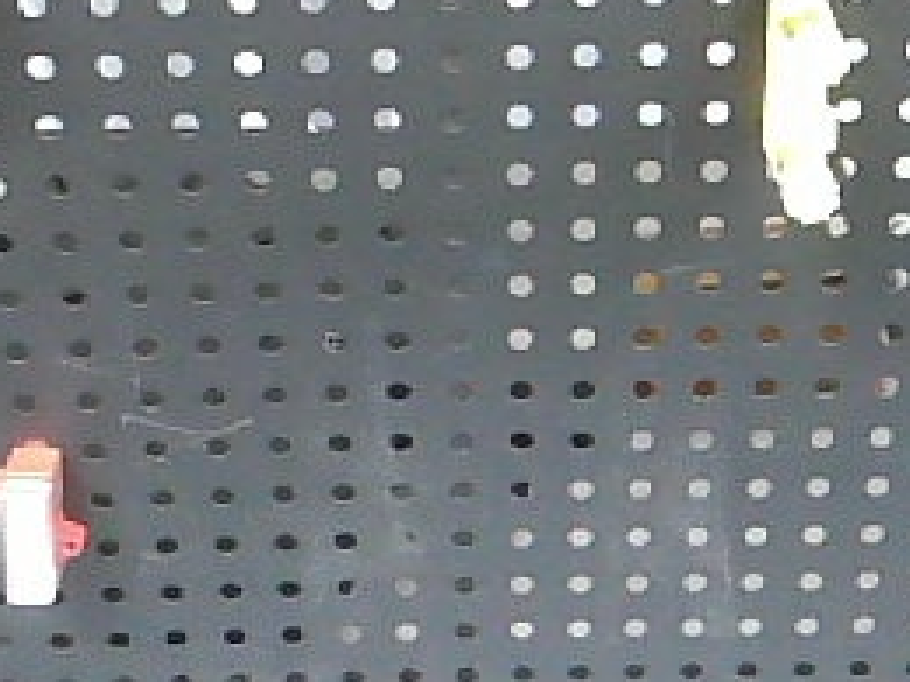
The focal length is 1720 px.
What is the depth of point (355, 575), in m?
0.469
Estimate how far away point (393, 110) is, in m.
0.410
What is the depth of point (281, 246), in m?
0.426
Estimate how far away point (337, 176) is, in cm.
41.7
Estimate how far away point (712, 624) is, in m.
0.480
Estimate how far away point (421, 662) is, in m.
0.481
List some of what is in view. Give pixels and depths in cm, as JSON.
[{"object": "black perforated pegboard panel", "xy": [225, 120], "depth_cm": 40.7}]
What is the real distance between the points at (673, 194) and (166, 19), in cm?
12.8
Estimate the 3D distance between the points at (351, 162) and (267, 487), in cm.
9.9
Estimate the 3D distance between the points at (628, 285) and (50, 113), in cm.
14.6
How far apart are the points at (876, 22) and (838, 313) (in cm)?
7.8
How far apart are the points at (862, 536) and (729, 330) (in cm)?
7.7
